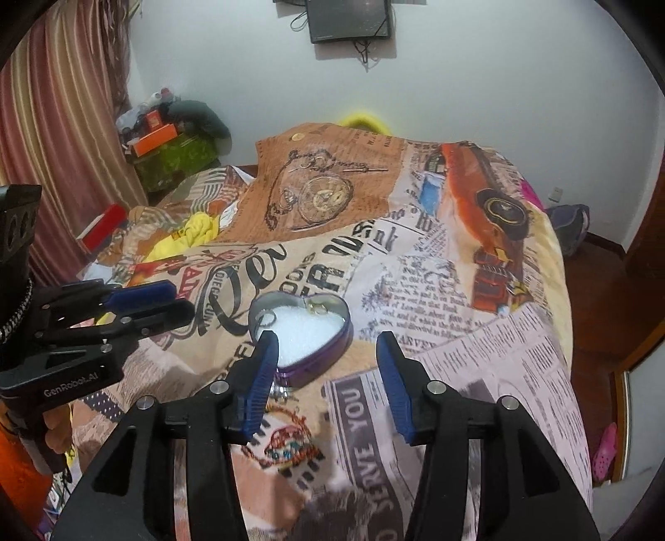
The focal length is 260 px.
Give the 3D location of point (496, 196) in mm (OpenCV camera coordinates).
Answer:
(411, -186, 491)

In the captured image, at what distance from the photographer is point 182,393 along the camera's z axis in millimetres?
210

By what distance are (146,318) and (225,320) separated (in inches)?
7.26

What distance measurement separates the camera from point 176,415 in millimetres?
65

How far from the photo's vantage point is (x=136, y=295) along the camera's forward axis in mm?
138

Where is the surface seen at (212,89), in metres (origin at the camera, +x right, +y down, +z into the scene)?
(-0.718, -1.195, 1.224)

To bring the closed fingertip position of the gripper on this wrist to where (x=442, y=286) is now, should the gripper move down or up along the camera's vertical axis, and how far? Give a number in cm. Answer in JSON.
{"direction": "up", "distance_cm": 2.3}

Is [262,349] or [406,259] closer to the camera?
[262,349]

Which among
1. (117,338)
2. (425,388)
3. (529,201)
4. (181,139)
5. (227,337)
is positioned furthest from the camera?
(181,139)

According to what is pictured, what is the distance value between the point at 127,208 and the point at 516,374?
6.684 feet

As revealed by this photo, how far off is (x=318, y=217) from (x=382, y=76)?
1.010 m

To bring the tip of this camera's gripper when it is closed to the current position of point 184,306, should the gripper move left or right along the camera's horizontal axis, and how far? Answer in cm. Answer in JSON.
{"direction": "left", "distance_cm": 8.5}

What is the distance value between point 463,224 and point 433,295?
0.934ft

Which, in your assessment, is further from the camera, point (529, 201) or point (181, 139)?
point (181, 139)

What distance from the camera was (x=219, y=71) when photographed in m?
1.120

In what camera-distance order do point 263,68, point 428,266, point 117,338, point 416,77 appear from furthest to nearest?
point 263,68 > point 416,77 > point 428,266 > point 117,338

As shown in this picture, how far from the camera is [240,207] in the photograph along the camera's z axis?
643 mm

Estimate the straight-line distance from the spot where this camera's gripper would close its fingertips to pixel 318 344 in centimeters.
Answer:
9.3

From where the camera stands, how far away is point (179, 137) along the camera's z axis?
4.010 feet

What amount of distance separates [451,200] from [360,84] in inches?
38.26

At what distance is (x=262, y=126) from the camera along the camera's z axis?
4.501ft

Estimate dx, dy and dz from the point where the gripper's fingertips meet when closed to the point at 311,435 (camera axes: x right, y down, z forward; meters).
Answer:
(-0.012, 0.095, 0.052)

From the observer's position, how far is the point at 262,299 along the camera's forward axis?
265mm

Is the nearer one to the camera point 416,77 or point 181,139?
point 416,77

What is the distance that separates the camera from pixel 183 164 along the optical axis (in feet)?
4.278

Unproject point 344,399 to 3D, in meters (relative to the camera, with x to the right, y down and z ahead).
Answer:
(0.018, 0.109, 0.206)

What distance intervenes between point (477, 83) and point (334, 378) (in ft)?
4.536
